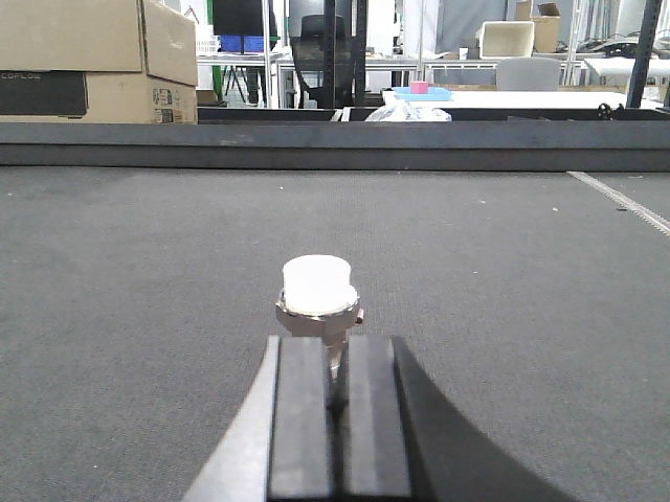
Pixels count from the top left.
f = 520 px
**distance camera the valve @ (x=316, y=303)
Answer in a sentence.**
That's 275 mm.

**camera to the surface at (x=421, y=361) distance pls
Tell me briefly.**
Depth: 371 mm.

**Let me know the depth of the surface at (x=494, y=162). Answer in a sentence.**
The surface at (x=494, y=162) sits about 867 mm away.

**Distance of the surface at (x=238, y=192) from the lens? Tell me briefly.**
763 mm from the camera.

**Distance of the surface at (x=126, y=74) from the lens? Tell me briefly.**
Roughly 877 mm.

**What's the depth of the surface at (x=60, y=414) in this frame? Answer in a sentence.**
The camera is 320 mm from the surface at (x=60, y=414).

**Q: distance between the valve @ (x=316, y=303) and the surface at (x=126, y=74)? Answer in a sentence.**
The distance is about 756 mm.

